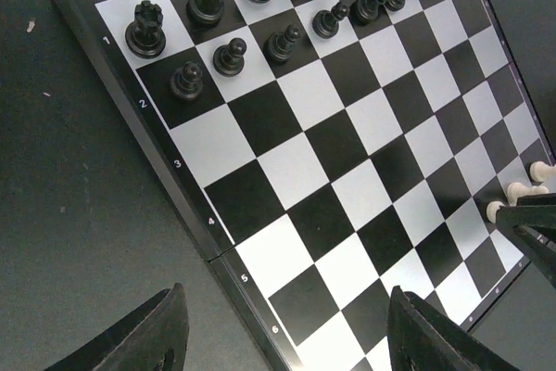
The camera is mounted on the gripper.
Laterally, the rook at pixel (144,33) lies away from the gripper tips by 6.4 centimeters left.
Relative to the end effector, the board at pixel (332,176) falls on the right.
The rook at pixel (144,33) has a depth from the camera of 15.6 centimeters.
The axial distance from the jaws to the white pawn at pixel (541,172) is 18.2 centimeters.
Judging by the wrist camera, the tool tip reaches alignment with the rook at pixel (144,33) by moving up.
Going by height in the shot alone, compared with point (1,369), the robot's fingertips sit higher.
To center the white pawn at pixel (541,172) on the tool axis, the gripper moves 19.1 centimeters right and 3.9 centimeters down.
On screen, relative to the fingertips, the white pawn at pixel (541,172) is higher.
